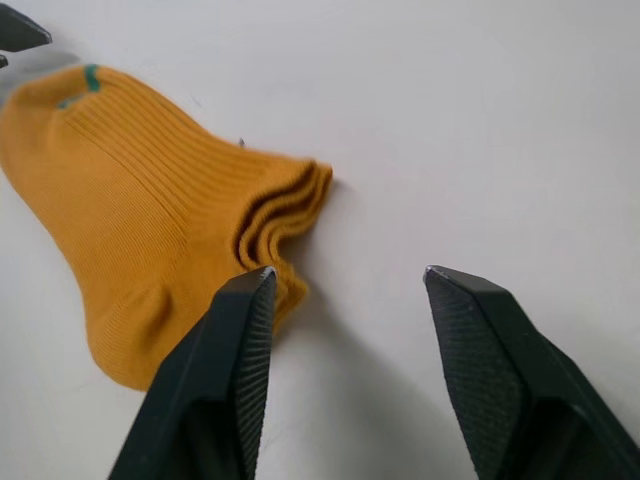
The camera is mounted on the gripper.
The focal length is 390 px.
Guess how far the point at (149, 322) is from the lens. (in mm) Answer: 126 millimetres
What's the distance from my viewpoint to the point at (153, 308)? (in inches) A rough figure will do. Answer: 5 inches
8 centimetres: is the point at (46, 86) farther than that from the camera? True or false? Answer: true
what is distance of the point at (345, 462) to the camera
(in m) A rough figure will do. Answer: 0.11 metres
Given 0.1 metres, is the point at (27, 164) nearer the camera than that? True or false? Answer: false
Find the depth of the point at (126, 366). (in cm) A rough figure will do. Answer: 12 centimetres
